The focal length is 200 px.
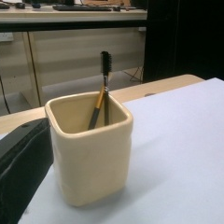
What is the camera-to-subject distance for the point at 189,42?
1.356 metres

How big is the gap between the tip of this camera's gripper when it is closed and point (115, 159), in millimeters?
120

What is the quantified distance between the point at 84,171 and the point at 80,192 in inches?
1.32

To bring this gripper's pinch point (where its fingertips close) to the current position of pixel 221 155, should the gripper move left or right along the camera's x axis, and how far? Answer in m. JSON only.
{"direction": "right", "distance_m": 0.166}

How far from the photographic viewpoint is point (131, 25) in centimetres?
123.2

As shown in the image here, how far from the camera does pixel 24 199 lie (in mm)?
72

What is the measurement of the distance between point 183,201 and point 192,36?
1.316m

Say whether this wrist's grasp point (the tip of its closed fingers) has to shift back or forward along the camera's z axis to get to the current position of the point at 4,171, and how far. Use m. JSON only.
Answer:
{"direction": "back", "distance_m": 0.051}

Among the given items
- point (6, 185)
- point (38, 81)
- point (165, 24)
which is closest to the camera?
point (6, 185)

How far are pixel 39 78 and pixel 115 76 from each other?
0.843 m

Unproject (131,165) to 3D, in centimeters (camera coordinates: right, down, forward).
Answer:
(2.9, 8.1, 30.4)

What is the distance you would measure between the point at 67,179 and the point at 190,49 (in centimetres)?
138.6

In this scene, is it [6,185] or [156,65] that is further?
[156,65]

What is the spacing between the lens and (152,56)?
1.452m

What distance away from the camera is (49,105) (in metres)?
0.230

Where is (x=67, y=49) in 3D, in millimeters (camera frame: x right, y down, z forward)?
(-321, -454, 1506)

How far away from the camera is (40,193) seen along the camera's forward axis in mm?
261

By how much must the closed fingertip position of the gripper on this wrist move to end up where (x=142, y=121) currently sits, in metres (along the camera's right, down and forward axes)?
(0.044, 0.011, 0.296)

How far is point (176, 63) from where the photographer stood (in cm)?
150.1

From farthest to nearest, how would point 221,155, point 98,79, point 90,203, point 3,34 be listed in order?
point 98,79, point 3,34, point 221,155, point 90,203

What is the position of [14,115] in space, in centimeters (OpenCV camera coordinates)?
(-20.9, 0.7, 45.0)

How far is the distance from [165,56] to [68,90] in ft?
2.901

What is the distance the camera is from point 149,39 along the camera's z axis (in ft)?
4.499

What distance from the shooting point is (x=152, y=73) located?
1.540 metres

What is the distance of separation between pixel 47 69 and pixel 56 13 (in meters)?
0.385

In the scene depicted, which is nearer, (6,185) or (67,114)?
(6,185)

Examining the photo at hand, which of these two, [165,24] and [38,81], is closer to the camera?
[165,24]
